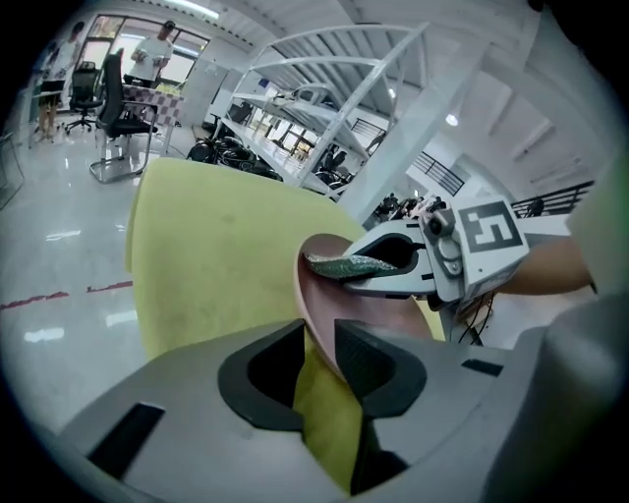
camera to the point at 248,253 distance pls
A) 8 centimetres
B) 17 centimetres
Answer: B) 17 centimetres
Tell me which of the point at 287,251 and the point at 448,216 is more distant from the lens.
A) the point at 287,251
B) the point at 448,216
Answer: A) the point at 287,251
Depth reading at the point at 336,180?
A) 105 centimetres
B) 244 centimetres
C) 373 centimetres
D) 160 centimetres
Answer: D) 160 centimetres
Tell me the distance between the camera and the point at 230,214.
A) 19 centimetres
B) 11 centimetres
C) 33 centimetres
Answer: A) 19 centimetres
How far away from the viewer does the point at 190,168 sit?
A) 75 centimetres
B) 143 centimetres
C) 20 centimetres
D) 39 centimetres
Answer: C) 20 centimetres
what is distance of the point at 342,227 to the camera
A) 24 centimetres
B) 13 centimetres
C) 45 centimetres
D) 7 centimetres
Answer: C) 45 centimetres
